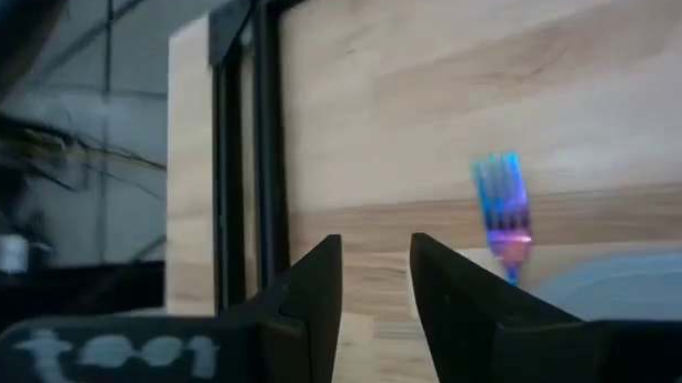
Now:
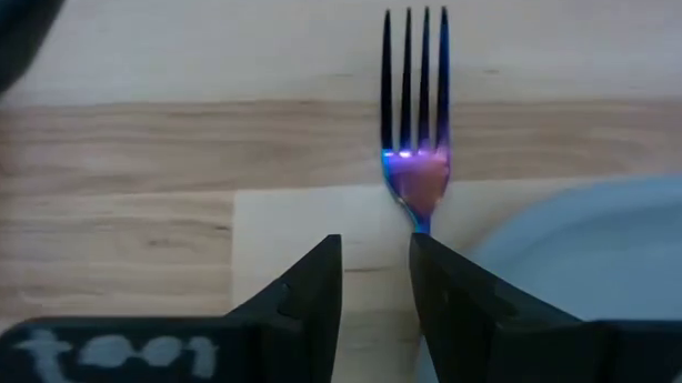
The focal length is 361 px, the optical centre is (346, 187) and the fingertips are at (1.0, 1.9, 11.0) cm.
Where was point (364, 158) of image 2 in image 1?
[477, 231]
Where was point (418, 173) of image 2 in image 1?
[507, 240]
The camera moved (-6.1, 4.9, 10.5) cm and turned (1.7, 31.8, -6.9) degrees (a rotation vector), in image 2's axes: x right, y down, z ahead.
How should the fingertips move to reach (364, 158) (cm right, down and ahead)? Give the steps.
Same point in image 1: (477, 231)
Lens distortion: small
Without the rotation = (477, 231) rotated by (-1.7, -31.8, 6.9) degrees = (264, 243)
Parallax in x = 264 - 364 = -100 px
Pixels from centre = 264 - 346 = -82 px
Depth = (focal length · move right - pixels from centre · move ahead) / parallax = (361 · (-6.1) - (-82) · 10.5) / (-100) = (-2202.1 - (-861)) / (-100) = -1341.1 / (-100) = 13.4 cm
Right of the camera = (x - centre x) · depth / focal length = (364 - 346) · 13.4 / 361 = 0.7 cm
Down from the camera = (y - centre y) · depth / focal length = (158 - 187) · 13.4 / 361 = -1.1 cm
Offset = (right, down, depth) - fingertips = (0.7, -1.1, 13.4) - (1.0, 1.9, 11.0) = (-0.3, -3.0, 2.4) cm
Would the fingertips close on that exact spot? no
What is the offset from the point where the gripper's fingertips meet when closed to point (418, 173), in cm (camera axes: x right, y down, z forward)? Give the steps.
Same point in image 1: (507, 240)
Lens distortion: small
Without the rotation = (507, 240) rotated by (-1.7, -31.8, 6.9) degrees = (290, 253)
Parallax in x = 290 - 418 = -128 px
Pixels from centre = 290 - 346 = -56 px
Depth = (focal length · move right - pixels from centre · move ahead) / parallax = (361 · (-6.1) - (-56) · 10.5) / (-128) = (-2202.1 - (-588)) / (-128) = -1614.1 / (-128) = 12.6 cm
Right of the camera = (x - centre x) · depth / focal length = (418 - 346) · 12.6 / 361 = 2.5 cm
Down from the camera = (y - centre y) · depth / focal length = (173 - 187) · 12.6 / 361 = -0.5 cm
Offset = (right, down, depth) - fingertips = (2.5, -0.5, 12.6) - (1.0, 1.9, 11.0) = (1.5, -2.4, 1.6) cm
Would the fingertips close on that exact spot? no
